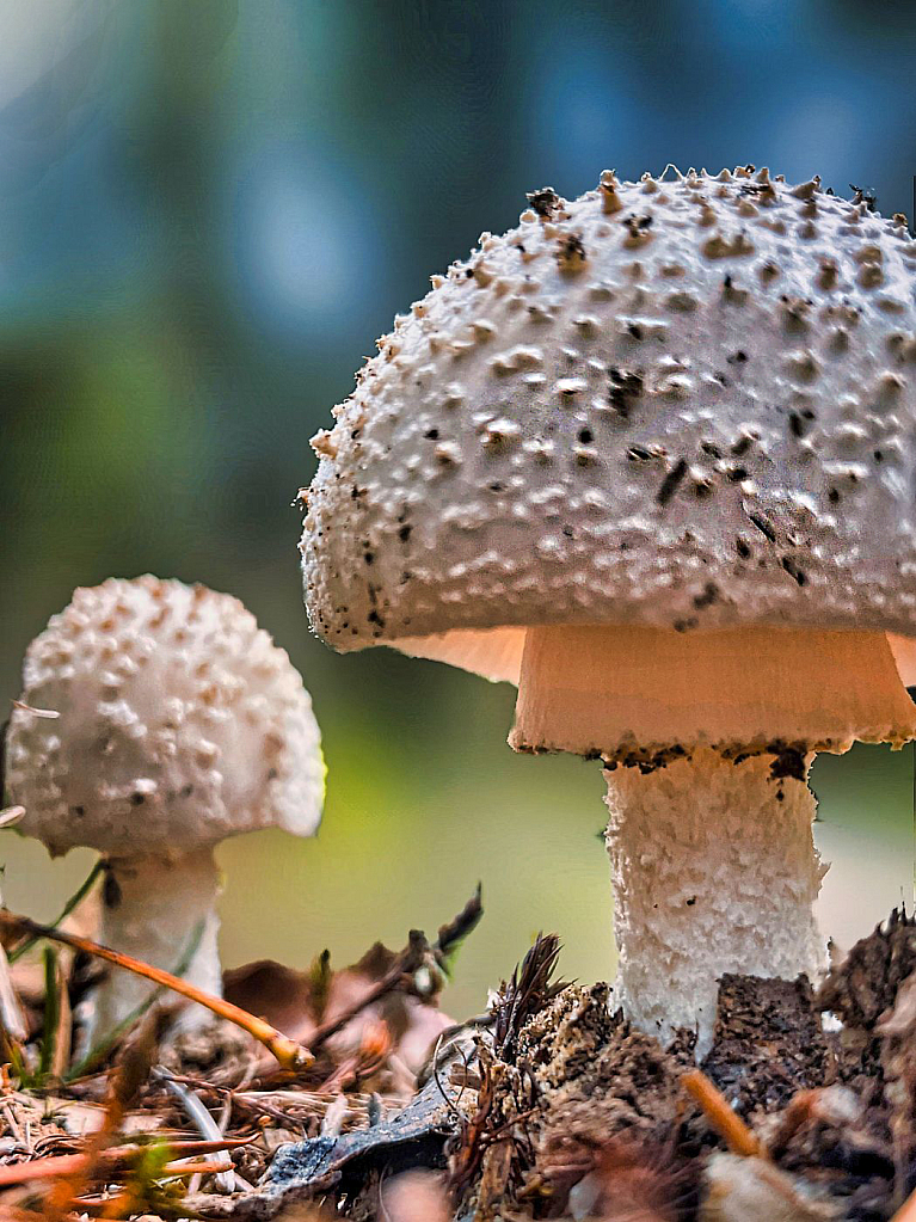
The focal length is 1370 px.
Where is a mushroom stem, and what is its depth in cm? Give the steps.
Location: (709, 883)
Edge pixels: (665, 1039), (737, 762)
Apparent size = sqrt((737 - 665)**2 + (1039 - 762)**2) = 286 px
True size ~ 2.4 cm
Depth = focal length * true size / apparent size = 1370 * 2.4 / 286 = 11.5 cm
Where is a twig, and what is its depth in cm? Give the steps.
Location: (409, 965)
Edge pixels: (309, 1045), (481, 906)
Apparent size = sqrt((481 - 309)**2 + (1045 - 906)**2) = 221 px
True size ~ 2.7 cm
Depth = focal length * true size / apparent size = 1370 * 2.7 / 221 = 16.7 cm
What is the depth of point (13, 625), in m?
0.173
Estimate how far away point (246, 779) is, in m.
0.154
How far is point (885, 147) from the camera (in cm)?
15.6
